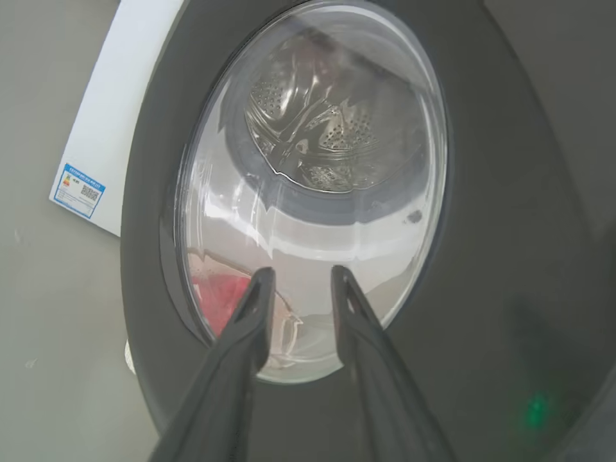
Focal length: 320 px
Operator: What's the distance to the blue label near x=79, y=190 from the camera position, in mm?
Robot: Around 539 mm.
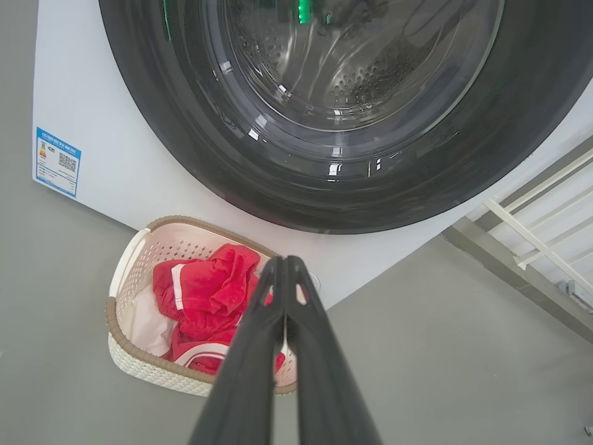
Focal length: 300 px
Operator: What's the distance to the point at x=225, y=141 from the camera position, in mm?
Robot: Around 373 mm.
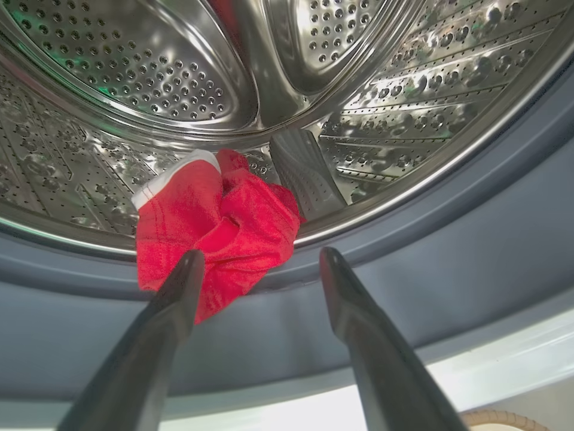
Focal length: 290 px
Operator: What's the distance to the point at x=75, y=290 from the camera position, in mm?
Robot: Around 140 mm.
